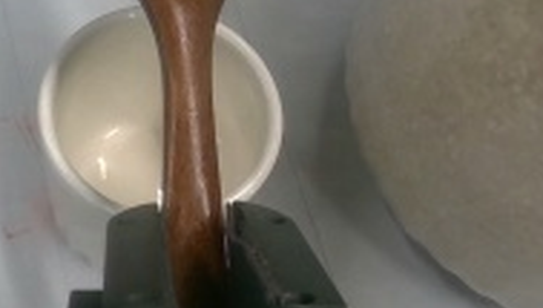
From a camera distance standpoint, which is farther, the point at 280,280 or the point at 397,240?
the point at 397,240

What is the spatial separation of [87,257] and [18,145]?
2.04 inches

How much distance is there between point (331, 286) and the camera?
7.9 centimetres

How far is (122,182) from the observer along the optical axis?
20.9 centimetres

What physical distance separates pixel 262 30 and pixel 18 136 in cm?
10.8

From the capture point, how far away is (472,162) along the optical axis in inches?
7.01

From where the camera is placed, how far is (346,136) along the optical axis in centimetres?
25.5

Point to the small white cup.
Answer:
(159, 128)

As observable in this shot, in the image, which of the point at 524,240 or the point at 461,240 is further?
the point at 461,240

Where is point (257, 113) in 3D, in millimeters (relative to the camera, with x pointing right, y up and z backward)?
(-5, 11, -173)

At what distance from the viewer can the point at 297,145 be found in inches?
9.74

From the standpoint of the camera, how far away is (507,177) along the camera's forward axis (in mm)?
170

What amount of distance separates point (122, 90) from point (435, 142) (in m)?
0.093

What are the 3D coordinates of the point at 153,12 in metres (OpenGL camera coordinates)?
(-0.021, 0.025, -0.112)

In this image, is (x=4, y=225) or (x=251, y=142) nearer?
(x=251, y=142)

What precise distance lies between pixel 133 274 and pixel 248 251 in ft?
0.055

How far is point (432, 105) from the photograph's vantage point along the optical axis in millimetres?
184

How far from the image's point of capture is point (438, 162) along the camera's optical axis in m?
0.190
